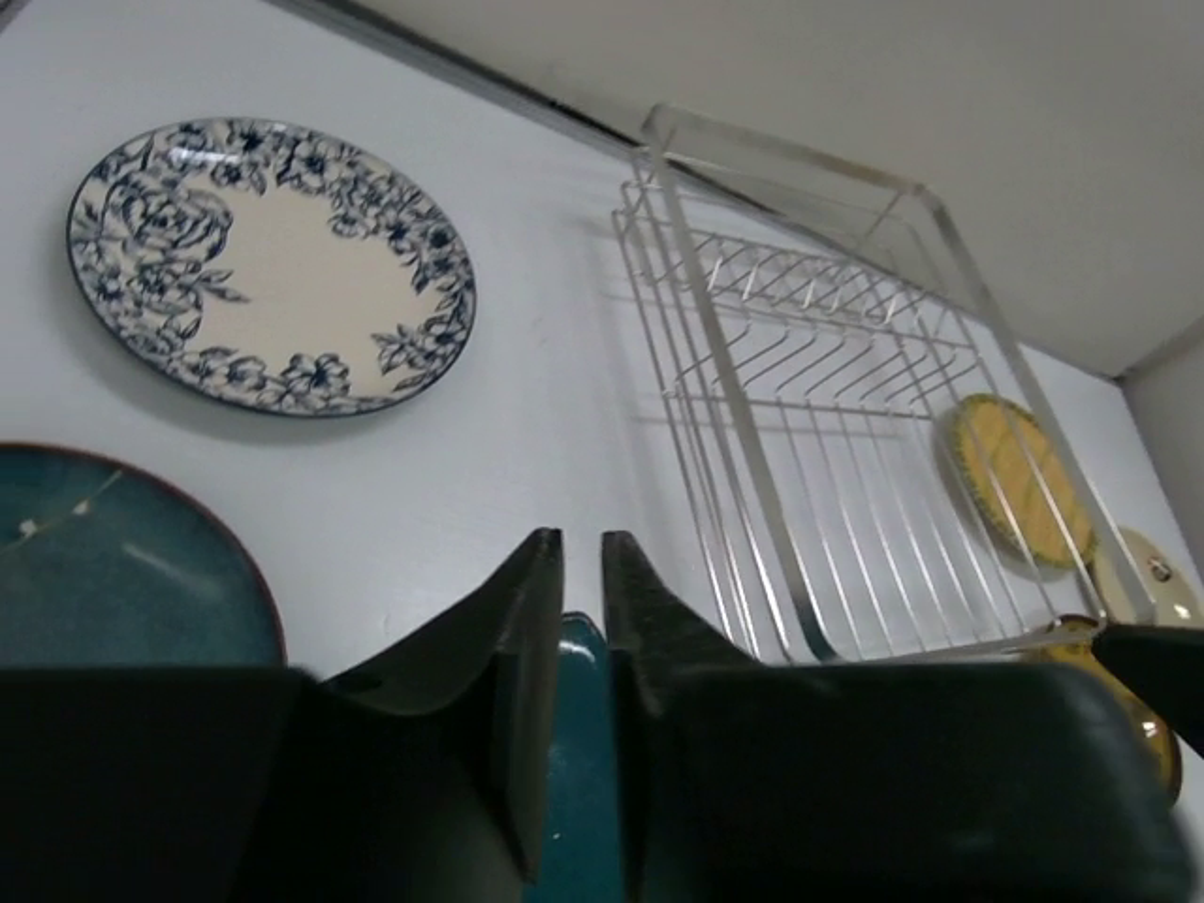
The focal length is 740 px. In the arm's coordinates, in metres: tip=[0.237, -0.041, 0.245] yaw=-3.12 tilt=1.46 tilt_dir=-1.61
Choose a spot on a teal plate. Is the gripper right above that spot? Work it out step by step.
Teal plate: pixel (119, 572)
Where the gripper would land: (370, 751)
Offset right in the picture ≈ -0.120 m
Offset up in the picture ≈ 0.063 m
Picture right, in the arm's axes = (cos(yaw), sin(yaw)) = (cos(-3.12), sin(-3.12)) = (-1.000, -0.022)
Picture up, in the arm's axes = (-sin(yaw), cos(yaw)) = (0.022, -1.000)
Move = offset right * picture right + offset up * picture up = -0.120 * (-1.000, -0.022) + 0.063 * (0.022, -1.000) = (0.121, -0.060) m
Goal = tip + move = (0.237, -0.041) + (0.121, -0.060) = (0.358, -0.101) m
Distance to move = sqrt(0.121^2 + (-0.060)^2) = 0.135 m
Lined up (within 0.02 m)? 0.135 >= 0.02, so no
